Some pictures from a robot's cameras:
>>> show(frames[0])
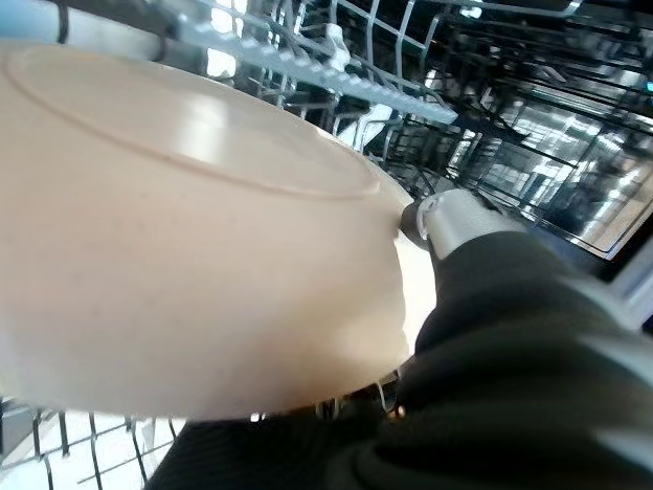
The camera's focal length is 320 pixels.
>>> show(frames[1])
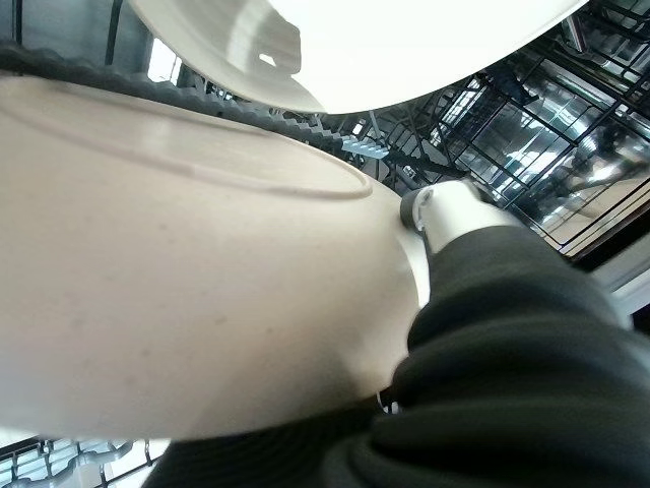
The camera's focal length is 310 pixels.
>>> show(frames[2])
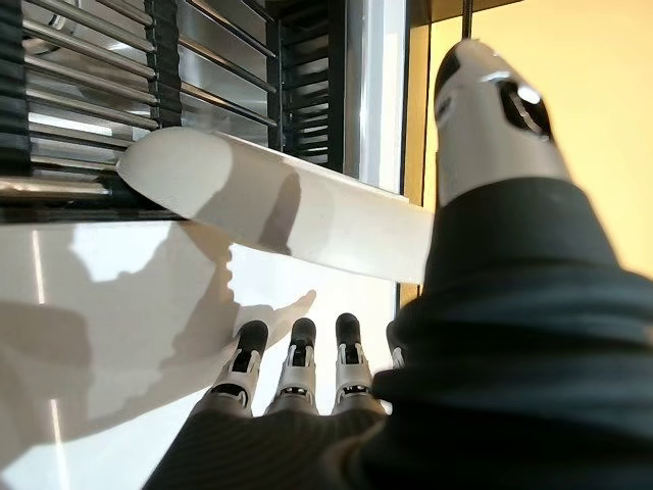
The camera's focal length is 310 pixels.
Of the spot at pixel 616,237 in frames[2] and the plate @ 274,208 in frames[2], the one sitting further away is the spot at pixel 616,237 in frames[2].
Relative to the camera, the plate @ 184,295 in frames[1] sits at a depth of 2.7 inches.
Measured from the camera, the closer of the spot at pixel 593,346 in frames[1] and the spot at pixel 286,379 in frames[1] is the spot at pixel 593,346 in frames[1].
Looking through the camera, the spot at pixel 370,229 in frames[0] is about 3.9 inches away.
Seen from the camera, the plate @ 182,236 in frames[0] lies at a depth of 2.6 inches.
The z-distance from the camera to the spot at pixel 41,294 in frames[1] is 2.4 inches.
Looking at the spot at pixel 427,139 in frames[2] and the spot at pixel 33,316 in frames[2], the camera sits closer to the spot at pixel 33,316 in frames[2].
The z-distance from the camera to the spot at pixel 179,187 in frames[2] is 4.5 inches.
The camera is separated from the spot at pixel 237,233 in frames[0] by 2.9 inches.
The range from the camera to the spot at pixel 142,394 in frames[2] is 4.7 inches.
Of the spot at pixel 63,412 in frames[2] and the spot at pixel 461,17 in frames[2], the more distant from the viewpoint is the spot at pixel 461,17 in frames[2].
